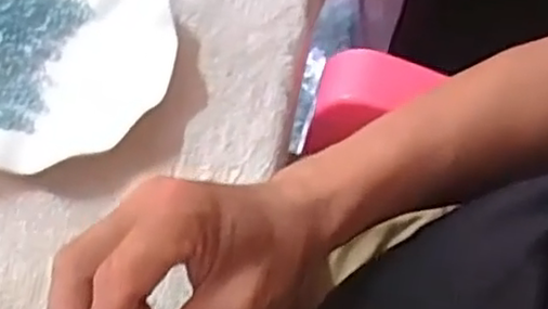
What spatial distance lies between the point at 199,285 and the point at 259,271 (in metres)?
0.03

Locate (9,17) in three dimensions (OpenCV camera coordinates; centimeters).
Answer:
(-17.2, -8.9, 48.7)

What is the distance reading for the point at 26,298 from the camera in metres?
0.40

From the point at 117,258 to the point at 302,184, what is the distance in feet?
0.34

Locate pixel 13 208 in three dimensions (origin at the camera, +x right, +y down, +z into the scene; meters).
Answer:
(-0.150, 0.031, 0.428)

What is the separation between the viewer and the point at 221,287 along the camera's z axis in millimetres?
326

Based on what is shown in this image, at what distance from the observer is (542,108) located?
0.42 m

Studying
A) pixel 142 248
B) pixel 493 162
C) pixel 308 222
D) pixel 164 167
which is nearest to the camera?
pixel 142 248

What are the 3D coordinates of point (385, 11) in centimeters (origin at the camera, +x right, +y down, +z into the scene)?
(17.2, -22.2, 119.9)

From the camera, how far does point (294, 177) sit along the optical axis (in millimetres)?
377

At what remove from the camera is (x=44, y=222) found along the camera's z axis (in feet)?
1.39

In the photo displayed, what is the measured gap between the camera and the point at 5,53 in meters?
0.48

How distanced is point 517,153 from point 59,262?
0.25m

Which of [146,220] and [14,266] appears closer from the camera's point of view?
[146,220]

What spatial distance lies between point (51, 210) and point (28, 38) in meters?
0.13

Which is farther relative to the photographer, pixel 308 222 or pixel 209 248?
pixel 308 222

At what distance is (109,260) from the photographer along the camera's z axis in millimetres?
310

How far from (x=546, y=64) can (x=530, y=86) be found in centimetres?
2.3

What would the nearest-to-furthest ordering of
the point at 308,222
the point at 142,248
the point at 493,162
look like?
the point at 142,248 < the point at 308,222 < the point at 493,162

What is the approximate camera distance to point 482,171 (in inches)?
16.12

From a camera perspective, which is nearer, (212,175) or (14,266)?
(14,266)

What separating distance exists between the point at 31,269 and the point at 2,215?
0.128ft

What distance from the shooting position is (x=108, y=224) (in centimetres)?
32.5
